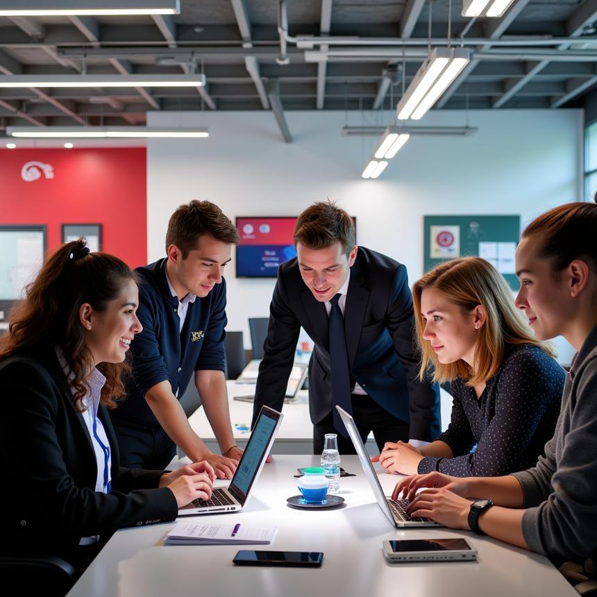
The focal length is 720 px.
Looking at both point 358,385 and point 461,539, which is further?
point 358,385

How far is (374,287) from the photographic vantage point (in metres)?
2.72

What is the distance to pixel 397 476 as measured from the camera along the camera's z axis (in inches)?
86.4

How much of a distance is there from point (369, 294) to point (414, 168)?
621 cm

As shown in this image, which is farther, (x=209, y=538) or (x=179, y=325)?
(x=179, y=325)

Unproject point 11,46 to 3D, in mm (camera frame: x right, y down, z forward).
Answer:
(-2510, -2200, 6388)

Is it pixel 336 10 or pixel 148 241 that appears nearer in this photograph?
pixel 336 10

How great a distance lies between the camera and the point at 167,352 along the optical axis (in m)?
2.54

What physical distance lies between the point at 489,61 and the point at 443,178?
1620 mm

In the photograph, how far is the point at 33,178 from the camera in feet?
33.6

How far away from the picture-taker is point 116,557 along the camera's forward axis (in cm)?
153

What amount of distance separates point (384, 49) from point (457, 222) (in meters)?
2.90

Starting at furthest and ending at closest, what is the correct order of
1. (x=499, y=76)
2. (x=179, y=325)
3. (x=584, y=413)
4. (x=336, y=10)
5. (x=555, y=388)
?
(x=499, y=76) > (x=336, y=10) > (x=179, y=325) > (x=555, y=388) > (x=584, y=413)

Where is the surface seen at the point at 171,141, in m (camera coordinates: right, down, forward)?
(-1.52, -1.89, 8.72)

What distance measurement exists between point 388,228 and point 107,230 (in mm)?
4049

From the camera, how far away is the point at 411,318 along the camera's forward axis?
8.92ft

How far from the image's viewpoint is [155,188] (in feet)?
28.4

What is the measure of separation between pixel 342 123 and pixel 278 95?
1658mm

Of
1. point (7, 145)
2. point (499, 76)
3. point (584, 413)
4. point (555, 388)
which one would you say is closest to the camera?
point (584, 413)

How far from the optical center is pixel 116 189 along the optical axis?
1016cm

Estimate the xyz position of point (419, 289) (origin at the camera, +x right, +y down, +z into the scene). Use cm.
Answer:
(38, -3, 226)

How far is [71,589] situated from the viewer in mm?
1354

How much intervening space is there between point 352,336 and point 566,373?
100cm
